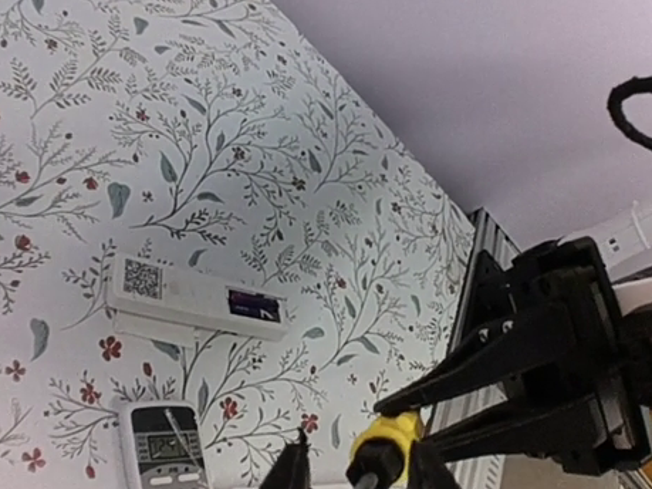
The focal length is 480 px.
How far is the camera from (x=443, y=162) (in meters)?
0.77

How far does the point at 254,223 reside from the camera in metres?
0.45

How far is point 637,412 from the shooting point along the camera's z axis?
16.0 centimetres

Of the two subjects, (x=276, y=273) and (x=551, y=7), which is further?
(x=551, y=7)

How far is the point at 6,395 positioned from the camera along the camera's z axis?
0.784 feet

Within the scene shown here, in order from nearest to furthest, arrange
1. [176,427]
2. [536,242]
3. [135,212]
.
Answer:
[176,427], [135,212], [536,242]

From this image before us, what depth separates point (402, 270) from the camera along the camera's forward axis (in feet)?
1.85

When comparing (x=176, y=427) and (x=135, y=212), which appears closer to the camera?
(x=176, y=427)

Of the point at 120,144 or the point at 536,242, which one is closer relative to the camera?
the point at 120,144

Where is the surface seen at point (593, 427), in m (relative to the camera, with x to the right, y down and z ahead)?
(0.099, 0.071, 0.155)

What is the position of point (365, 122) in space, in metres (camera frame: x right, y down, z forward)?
(0.056, -0.174, 0.680)

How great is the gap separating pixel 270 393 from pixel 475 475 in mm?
263

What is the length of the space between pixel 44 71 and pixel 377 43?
0.51 meters

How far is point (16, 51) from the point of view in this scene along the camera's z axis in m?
0.34

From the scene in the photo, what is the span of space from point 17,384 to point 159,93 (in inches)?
11.86

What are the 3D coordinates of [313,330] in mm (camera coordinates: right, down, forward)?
(-12, 77, 429)

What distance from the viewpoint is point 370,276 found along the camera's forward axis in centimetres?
52.0

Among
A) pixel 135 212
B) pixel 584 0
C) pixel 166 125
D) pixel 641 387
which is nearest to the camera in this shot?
pixel 641 387

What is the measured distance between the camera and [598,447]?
0.562 feet

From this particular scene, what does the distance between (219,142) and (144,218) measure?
0.13 m

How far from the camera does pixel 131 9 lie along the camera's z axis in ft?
1.52

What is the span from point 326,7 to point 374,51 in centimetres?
10.6

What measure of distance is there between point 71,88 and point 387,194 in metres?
0.40
